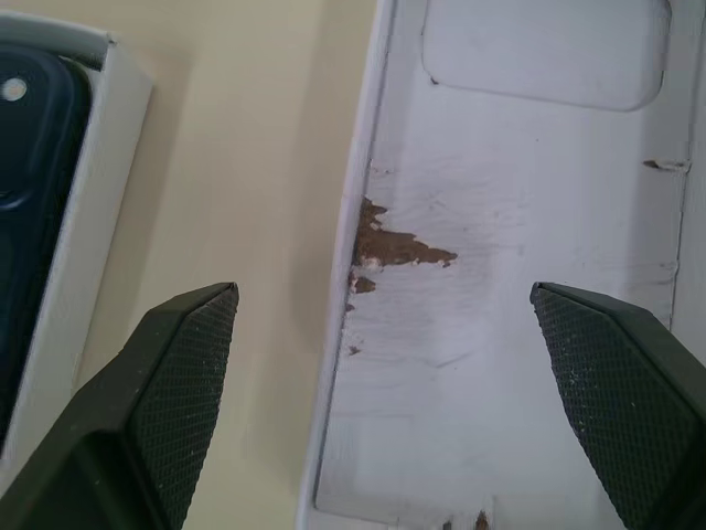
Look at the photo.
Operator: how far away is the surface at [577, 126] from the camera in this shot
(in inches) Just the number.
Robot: 5.9
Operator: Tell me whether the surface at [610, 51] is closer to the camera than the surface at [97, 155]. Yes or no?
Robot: no
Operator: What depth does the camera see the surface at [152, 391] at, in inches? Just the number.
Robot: 2.4
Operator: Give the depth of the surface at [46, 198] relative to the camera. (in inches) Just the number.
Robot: 4.8
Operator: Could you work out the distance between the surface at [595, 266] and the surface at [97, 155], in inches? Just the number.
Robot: 6.4
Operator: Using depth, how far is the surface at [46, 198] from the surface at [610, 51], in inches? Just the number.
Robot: 7.4
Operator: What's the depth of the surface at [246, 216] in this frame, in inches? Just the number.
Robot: 5.9
